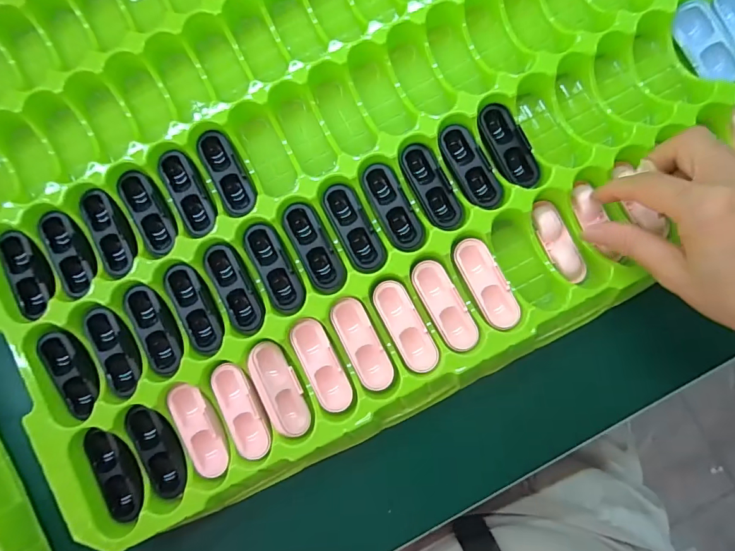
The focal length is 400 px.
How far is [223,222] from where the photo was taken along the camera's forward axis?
277 mm

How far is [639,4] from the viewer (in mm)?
303

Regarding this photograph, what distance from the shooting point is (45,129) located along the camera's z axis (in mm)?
296

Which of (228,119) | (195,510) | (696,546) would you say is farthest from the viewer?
(696,546)

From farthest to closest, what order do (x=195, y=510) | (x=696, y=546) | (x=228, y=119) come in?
(x=696, y=546), (x=228, y=119), (x=195, y=510)

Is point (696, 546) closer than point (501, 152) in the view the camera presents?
No

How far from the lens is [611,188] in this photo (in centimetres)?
25.5

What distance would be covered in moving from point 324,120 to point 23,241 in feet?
0.752

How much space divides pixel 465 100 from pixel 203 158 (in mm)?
190

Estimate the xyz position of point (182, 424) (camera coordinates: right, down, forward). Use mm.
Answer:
(-125, 101, 273)

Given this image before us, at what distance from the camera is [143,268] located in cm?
27.5

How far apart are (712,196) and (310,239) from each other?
227mm

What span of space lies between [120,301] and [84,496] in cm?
12.7

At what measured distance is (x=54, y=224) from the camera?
0.288 metres

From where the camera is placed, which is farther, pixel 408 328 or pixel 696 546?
pixel 696 546

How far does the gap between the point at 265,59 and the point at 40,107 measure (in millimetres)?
162

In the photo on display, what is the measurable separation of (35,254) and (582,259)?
387 mm

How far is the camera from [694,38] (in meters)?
0.290

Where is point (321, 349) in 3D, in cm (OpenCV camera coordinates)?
(-3.1, 5.1, 27.8)

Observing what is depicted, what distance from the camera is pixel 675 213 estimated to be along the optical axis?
0.705ft

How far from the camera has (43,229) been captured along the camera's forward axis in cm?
28.5

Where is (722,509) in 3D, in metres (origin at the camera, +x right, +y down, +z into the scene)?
(0.879, 0.580, 1.003)

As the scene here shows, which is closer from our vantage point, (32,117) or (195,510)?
(195,510)
